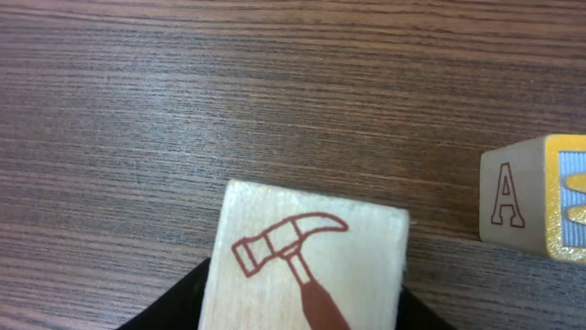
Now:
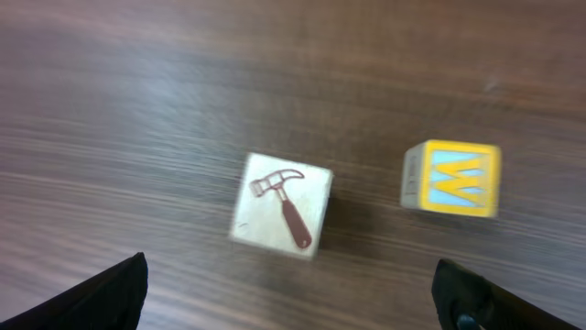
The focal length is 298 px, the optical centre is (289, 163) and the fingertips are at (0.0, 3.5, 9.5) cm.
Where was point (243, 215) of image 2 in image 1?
[219, 316]
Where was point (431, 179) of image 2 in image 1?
[560, 203]
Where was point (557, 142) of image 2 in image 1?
out of view
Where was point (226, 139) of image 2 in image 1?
[205, 151]
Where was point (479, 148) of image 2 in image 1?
out of view
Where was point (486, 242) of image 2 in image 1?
out of view
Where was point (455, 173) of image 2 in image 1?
out of view
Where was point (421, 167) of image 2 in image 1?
[541, 182]
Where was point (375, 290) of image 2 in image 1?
out of view
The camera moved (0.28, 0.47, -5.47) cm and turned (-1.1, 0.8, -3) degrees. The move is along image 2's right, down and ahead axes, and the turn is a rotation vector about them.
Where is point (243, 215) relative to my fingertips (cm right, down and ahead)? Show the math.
Match in image 1: (219, 316)
Lens distortion: small
Corrected for the turn = (219, 316) rotated by (1.1, -0.8, 3) degrees = (208, 305)
Parallax in y = 305 - 215 = 90 px
Pixels from centre = 305 - 163 = 142 px
Depth = (focal length * move down - pixels from centre * move ahead) / parallax = (298 * 0.47 - 142 * (-5.47)) / 90 = (140.06 - (-776.74)) / 90 = 916.8 / 90 = 10.2 cm
Right of the camera = (x - centre x) * depth / focal length = (243 - 289) * 10.2 / 298 = -1.6 cm
Down from the camera = (y - centre y) * depth / focal length = (215 - 163) * 10.2 / 298 = 1.8 cm
From the fingertips = (right, down, depth) - fingertips = (-1.6, 1.8, 10.2) - (0.0, 3.5, 9.5) = (-1.6, -1.7, 0.7) cm
Would the fingertips close on that exact spot? maybe
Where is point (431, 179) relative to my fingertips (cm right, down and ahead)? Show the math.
Match in image 1: (560, 203)
Lens distortion: small
Corrected for the turn = (560, 203) rotated by (1.1, -0.8, 3) degrees = (549, 211)
Parallax in x = 549 - 431 = 118 px
Pixels from centre = 549 - 289 = 260 px
Depth = (focal length * move right - pixels from centre * move ahead) / parallax = (298 * 0.28 - 260 * (-5.47)) / 118 = (83.44 - (-1422.2)) / 118 = 1505.64 / 118 = 12.8 cm
Right of the camera = (x - centre x) * depth / focal length = (431 - 289) * 12.8 / 298 = 6.1 cm
Down from the camera = (y - centre y) * depth / focal length = (179 - 163) * 12.8 / 298 = 0.7 cm
From the fingertips = (right, down, depth) - fingertips = (6.1, 0.7, 12.8) - (0.0, 3.5, 9.5) = (6.1, -2.8, 3.3) cm
Would the fingertips close on that exact spot? no
